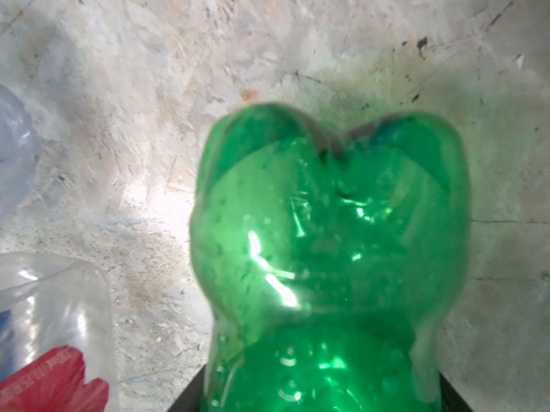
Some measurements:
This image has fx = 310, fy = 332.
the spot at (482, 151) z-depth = 0.088m
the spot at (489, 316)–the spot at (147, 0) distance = 0.152m
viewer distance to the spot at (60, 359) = 0.112m
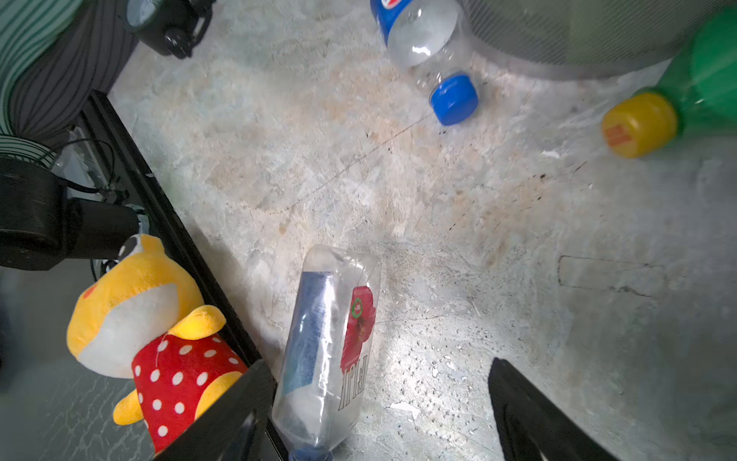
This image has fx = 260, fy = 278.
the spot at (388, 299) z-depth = 0.212m
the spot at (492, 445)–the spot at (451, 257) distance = 0.119m
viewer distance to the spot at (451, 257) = 0.199m
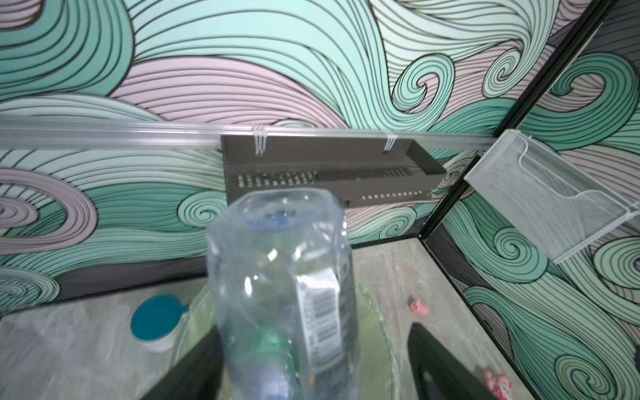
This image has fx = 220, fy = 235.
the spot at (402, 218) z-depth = 0.793m
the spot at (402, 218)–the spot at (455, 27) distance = 0.522m
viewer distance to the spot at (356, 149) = 0.462m
